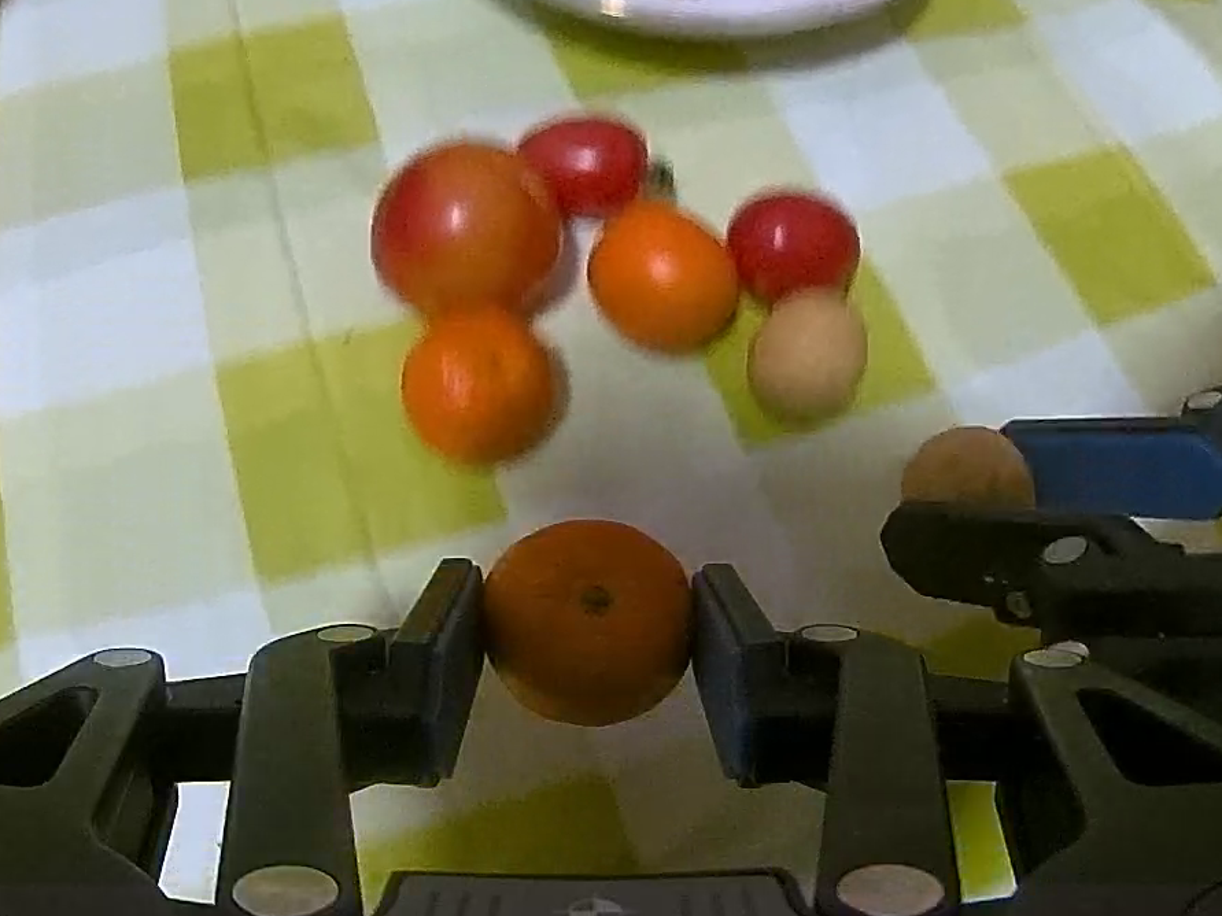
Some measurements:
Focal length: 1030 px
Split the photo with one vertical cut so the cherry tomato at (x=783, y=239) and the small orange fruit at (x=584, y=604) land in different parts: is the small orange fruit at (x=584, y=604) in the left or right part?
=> Left
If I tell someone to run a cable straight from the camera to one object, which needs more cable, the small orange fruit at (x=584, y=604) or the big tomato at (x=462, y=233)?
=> The big tomato
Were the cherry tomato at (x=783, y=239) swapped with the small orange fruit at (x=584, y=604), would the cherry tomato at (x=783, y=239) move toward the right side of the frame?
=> No
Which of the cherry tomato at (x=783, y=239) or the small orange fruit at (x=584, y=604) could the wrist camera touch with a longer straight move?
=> The cherry tomato
